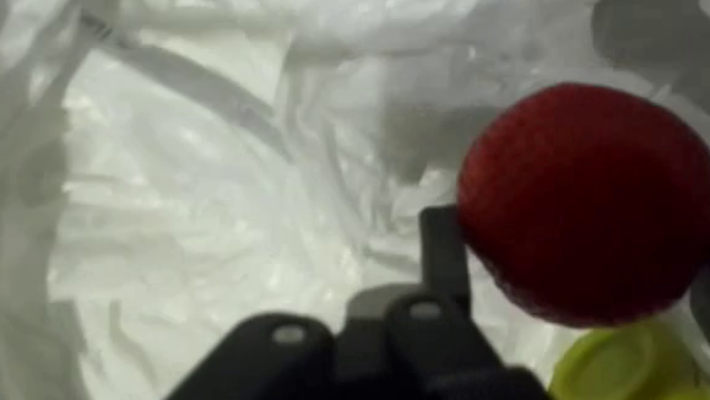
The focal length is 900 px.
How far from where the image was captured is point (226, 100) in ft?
0.69

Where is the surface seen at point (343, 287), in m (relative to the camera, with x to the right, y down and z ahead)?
(-0.003, 0.022, 0.234)

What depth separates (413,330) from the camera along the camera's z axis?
12.2 cm

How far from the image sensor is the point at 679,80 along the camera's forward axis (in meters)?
0.21

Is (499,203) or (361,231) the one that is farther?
(361,231)

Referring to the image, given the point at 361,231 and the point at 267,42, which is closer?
the point at 267,42

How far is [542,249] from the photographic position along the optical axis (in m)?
0.15

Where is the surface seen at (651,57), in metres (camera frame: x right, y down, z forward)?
(0.069, -0.033, 0.203)

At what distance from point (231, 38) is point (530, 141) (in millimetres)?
81

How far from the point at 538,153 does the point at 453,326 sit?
0.140 feet

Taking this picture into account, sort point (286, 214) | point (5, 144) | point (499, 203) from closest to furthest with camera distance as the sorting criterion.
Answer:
point (499, 203) < point (5, 144) < point (286, 214)

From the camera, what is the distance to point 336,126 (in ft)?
0.69

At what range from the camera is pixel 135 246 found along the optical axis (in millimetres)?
226

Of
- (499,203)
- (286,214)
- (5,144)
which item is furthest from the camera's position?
(286,214)

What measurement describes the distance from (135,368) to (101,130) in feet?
0.23

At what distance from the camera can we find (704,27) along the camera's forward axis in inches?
7.75

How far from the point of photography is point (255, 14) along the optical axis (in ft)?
0.66

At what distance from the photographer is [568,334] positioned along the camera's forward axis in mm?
244

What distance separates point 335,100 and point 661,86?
0.08m

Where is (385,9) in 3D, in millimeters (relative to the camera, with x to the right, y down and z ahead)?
(7, -43, 201)

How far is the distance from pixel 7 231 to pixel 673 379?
0.16 metres
